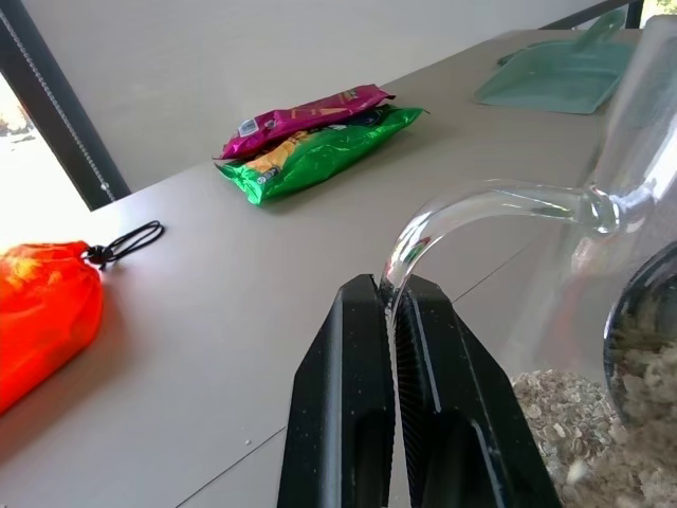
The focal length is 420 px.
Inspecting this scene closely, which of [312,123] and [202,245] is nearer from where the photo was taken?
[202,245]

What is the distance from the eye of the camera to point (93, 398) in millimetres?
233

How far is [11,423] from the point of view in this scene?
0.230 metres

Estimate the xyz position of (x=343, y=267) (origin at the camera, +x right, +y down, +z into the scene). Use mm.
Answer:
(2, 7, 280)

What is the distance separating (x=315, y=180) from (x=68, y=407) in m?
0.264

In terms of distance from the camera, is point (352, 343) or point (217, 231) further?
point (217, 231)

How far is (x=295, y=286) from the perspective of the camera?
0.903ft

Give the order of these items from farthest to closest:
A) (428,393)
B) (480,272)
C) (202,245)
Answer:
(202,245)
(480,272)
(428,393)

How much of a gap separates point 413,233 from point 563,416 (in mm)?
76

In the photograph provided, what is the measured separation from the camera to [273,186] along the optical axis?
382mm

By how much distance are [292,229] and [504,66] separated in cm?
38.6

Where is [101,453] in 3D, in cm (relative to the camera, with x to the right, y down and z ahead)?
(-11.7, 9.7, 20.2)

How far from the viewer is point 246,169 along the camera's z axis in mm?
413

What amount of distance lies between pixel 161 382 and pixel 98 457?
46mm

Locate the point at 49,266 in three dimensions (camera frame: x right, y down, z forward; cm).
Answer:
(-18.5, 0.6, 26.3)

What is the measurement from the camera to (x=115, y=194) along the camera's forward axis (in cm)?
59.8

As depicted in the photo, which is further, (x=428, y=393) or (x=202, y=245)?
(x=202, y=245)

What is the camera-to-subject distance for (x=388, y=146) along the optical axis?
440mm

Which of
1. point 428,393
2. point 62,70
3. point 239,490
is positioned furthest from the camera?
point 62,70

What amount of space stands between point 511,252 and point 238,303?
0.572 ft

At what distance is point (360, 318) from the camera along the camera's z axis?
0.074 m

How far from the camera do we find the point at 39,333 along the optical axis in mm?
231

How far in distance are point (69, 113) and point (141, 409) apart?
50.4cm
